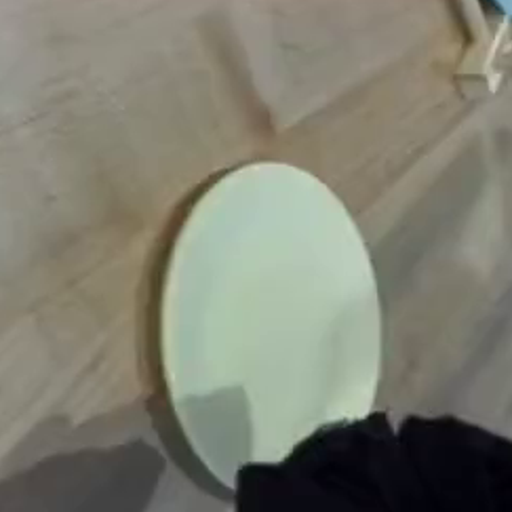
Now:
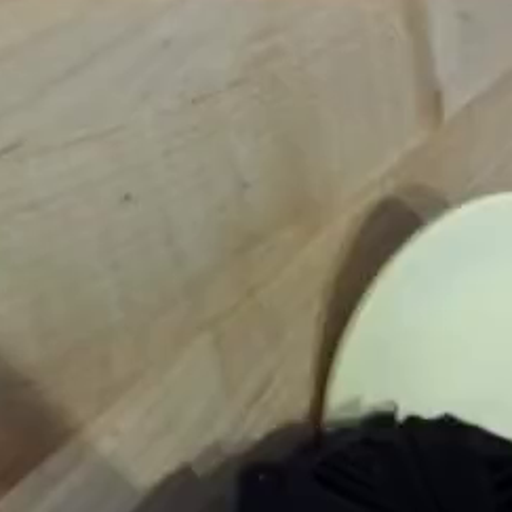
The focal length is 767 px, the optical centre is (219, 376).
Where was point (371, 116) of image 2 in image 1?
[187, 136]
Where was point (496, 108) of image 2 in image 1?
[343, 118]
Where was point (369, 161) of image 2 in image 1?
[191, 171]
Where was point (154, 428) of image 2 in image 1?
out of view
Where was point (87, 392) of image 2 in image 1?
out of view
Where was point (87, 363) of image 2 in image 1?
out of view
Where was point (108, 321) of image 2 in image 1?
out of view
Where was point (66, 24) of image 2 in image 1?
out of view
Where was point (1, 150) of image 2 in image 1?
out of view
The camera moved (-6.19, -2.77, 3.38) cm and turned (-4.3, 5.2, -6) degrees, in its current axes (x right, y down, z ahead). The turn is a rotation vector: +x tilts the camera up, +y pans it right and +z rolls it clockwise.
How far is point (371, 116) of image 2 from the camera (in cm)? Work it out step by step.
Match in image 1: (187, 136)
Lens distortion: small
Corrected for the turn = (187, 136) rotated by (4.3, -5.2, 6) degrees = (144, 64)
Parallax in x = 144 - 371 = -227 px
Pixels from centre = 144 - 219 = -75 px
Depth = (focal length * move right - pixels from centre * move ahead) / parallax = (767 * (-6.19) - (-75) * 3.38) / (-227) = (-4747.73 - (-253.5)) / (-227) = -4494.23 / (-227) = 19.8 cm
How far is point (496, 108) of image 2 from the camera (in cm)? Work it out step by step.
Match in image 1: (343, 118)
Lens distortion: small
Corrected for the turn = (343, 118) rotated by (4.3, -5.2, 6) degrees = (305, 67)
Parallax in x = 305 - 496 = -191 px
Pixels from centre = 305 - 219 = 86 px
Depth = (focal length * move right - pixels from centre * move ahead) / parallax = (767 * (-6.19) - 86 * 3.38) / (-191) = (-4747.73 - 290.68) / (-191) = -5038.41 / (-191) = 26.4 cm
